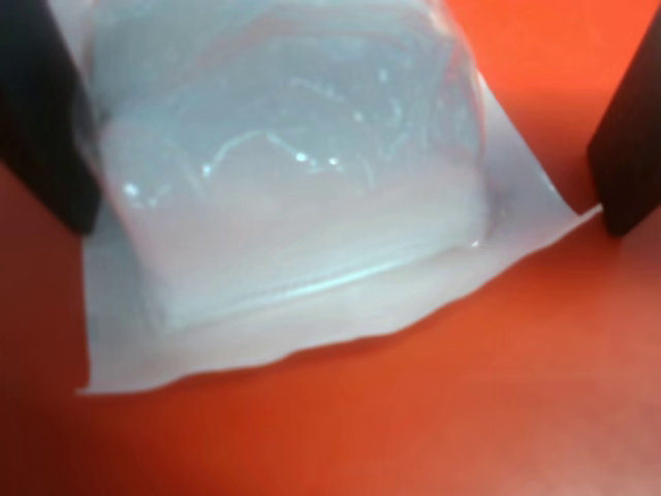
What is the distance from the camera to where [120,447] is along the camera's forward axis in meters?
0.084

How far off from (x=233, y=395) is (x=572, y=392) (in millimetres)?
46

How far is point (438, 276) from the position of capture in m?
0.096

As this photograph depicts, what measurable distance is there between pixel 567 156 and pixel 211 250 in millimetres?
63

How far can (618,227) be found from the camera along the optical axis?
99mm

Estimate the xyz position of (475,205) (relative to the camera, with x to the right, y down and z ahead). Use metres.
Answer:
(0.023, -0.006, 0.098)

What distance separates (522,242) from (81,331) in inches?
2.70

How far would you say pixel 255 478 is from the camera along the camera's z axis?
0.266ft

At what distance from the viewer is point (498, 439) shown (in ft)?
0.273

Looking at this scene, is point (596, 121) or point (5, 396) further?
point (596, 121)

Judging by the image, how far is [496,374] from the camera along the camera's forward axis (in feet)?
0.289

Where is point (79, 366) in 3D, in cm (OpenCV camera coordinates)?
(-3.6, 1.8, 9.0)

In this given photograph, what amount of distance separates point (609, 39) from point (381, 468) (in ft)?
0.312

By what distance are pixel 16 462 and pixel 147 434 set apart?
0.056ft

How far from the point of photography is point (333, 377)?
88 mm

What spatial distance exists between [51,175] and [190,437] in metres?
0.041

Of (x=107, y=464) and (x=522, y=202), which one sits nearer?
(x=107, y=464)

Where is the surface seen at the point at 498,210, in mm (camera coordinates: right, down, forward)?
(28, -5, 104)

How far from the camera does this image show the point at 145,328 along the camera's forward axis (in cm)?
8.8

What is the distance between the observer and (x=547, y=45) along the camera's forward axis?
0.125 m

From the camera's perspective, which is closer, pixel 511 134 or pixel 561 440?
pixel 561 440
